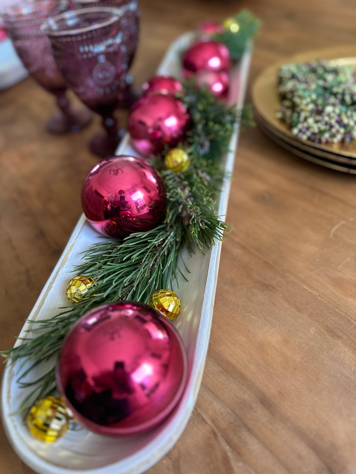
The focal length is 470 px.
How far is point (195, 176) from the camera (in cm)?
42.2
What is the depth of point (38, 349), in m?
0.32
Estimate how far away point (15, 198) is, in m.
0.50
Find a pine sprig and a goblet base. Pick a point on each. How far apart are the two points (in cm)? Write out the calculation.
Pine sprig: pixel (240, 35), depth ≈ 65.0 cm
Goblet base: pixel (69, 121), depth ≈ 59.6 cm
Difference in the image plane ≈ 26.3 cm
Depth difference = 65.0 − 59.6 = 5.4 cm
Total distance = √(difference in the image plane² + depth difference²) = √(26.3² + 5.4²) = 26.8 cm
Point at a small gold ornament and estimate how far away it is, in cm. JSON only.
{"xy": [48, 419], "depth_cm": 29.4}
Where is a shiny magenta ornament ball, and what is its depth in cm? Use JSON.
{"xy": [121, 369], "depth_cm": 28.9}
